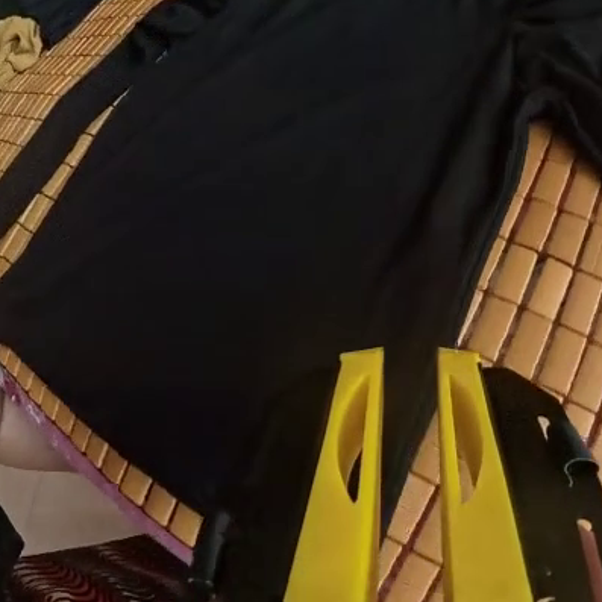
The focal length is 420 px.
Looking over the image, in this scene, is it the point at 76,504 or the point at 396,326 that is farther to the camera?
the point at 76,504

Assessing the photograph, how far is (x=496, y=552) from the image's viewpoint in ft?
0.182

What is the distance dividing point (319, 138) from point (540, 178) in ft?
0.518

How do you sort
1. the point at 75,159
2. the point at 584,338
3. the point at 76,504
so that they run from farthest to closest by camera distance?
the point at 76,504 → the point at 75,159 → the point at 584,338

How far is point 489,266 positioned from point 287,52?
0.263 meters

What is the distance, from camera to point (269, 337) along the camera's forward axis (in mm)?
259

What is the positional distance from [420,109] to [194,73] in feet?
0.706

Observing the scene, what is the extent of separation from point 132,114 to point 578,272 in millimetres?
395

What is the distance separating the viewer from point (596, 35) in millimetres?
249

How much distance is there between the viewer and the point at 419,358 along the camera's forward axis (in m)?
0.227

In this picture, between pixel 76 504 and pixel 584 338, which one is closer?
pixel 584 338

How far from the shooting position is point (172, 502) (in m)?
0.248

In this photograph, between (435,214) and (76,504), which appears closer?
(435,214)

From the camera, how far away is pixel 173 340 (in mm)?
280

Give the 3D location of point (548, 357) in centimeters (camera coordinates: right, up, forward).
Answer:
(13.7, -3.0, 20.7)

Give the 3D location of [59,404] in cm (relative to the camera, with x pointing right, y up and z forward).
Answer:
(-19.2, -7.3, 30.7)

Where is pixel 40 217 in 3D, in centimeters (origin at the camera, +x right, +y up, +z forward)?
(-25.8, 8.4, 38.4)

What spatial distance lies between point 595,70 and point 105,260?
40.4 cm

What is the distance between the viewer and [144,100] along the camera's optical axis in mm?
378

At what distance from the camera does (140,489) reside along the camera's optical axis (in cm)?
25.9

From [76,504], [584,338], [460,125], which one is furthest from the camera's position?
[76,504]

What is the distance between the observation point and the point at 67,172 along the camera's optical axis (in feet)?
1.298

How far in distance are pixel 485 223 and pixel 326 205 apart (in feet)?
0.339
